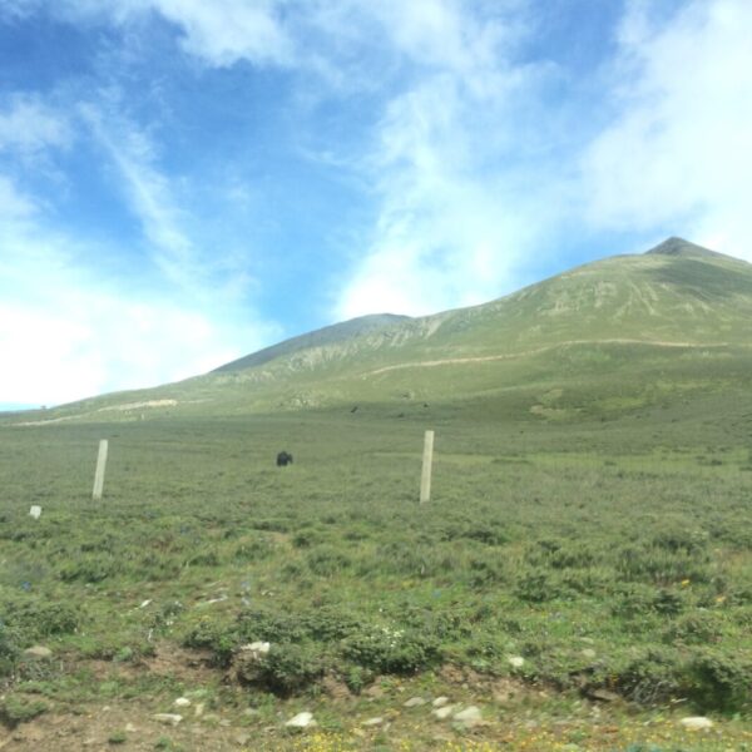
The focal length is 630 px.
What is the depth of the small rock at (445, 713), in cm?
601.2
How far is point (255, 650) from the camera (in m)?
7.396
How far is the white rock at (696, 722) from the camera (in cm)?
525.4
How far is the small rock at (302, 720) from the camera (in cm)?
616.0
